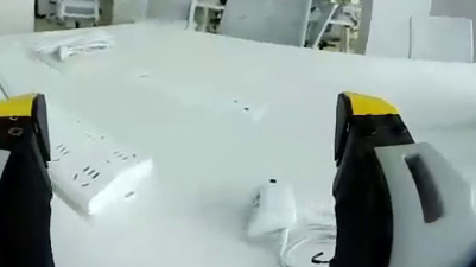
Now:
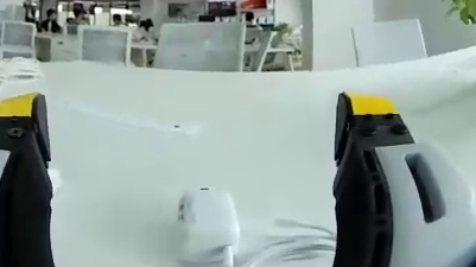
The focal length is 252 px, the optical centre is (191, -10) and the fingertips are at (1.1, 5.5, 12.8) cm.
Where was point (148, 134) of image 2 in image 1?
[219, 117]
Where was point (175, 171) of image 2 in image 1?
[242, 156]
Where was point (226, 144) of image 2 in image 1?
[287, 132]
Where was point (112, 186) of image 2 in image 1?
[190, 170]
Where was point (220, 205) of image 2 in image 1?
[285, 196]
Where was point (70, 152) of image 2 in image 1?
[144, 130]
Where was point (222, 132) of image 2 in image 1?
[284, 119]
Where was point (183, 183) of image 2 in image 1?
[251, 170]
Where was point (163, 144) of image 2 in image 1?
[232, 128]
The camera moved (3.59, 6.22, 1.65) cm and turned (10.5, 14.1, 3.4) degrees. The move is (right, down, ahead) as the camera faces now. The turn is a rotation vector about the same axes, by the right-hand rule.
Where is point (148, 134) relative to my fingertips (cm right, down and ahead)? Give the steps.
Match in image 1: (219, 117)
Lens distortion: too large to triangulate
Depth ≈ 30.7 cm
Right of the camera ≈ -6.0 cm
Down from the camera ≈ 20.3 cm
Offset = (right, down, depth) − fingertips = (-6.0, 20.3, 30.7) − (1.1, 5.5, 12.8) = (-7.1, 14.8, 17.9) cm
If I closed now, would that point be between the fingertips? no
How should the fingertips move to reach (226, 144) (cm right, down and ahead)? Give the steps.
Match in image 1: (287, 132)
Lens distortion: too large to triangulate
Depth ≈ 28.2 cm
Right of the camera ≈ 4.5 cm
Down from the camera ≈ 20.1 cm
Offset = (right, down, depth) − fingertips = (4.5, 20.1, 28.2) − (1.1, 5.5, 12.8) = (3.4, 14.6, 15.4) cm
If I closed now, would that point be between the fingertips? no
